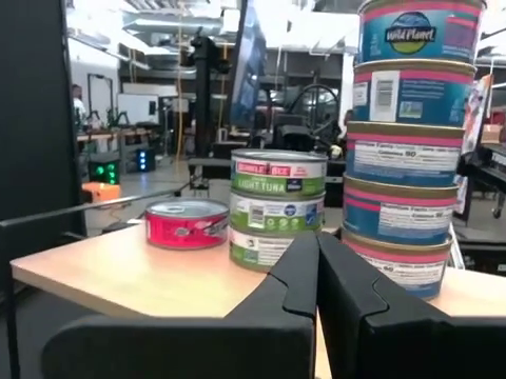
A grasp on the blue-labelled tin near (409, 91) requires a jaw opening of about 4.0 cm.
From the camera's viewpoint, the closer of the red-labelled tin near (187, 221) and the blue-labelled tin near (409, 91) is the blue-labelled tin.
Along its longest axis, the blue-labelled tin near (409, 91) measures 7.5 cm.
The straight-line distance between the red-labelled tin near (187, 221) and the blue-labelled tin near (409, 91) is 22.0 cm.
